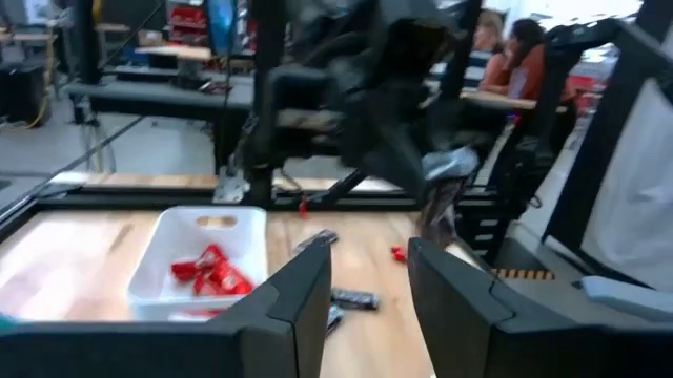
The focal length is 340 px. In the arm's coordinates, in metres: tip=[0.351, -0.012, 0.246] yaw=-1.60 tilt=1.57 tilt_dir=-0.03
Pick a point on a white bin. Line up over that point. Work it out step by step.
White bin: at (162, 288)
Going straight down, the gripper lands: below the image
Error right in the image: about -0.209 m
Error up in the image: about 0.258 m
Image right, in the arm's axes = (cos(yaw), sin(yaw)) = (cos(-1.60), sin(-1.60)) = (-0.029, -1.000)
Image up, in the arm's axes = (-sin(yaw), cos(yaw)) = (1.000, -0.029)
Move = error right * image right + error up * image up = -0.209 * (-0.029, -1.000) + 0.258 * (1.000, -0.029) = (0.264, 0.202) m
New position = tip + move = (0.351, -0.012) + (0.264, 0.202) = (0.615, 0.190) m
Distance to move = sqrt(0.264^2 + 0.202^2) = 0.332 m
Lined up before moving (within 0.02 m)? 0.332 >= 0.02, so no
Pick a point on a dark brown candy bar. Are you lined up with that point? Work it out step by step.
Dark brown candy bar: at (351, 299)
Going straight down, the gripper lands: below the image
Error right in the image: about 0.030 m
Error up in the image: about 0.275 m
Image right, in the arm's axes = (cos(yaw), sin(yaw)) = (cos(-1.60), sin(-1.60)) = (-0.029, -1.000)
Image up, in the arm's axes = (-sin(yaw), cos(yaw)) = (1.000, -0.029)
Move = error right * image right + error up * image up = 0.030 * (-0.029, -1.000) + 0.275 * (1.000, -0.029) = (0.274, -0.038) m
New position = tip + move = (0.351, -0.012) + (0.274, -0.038) = (0.625, -0.050) m
Distance to move = sqrt(0.274^2 + (-0.038)^2) = 0.277 m
Lined up (within 0.02 m)? 0.277 >= 0.02, so no
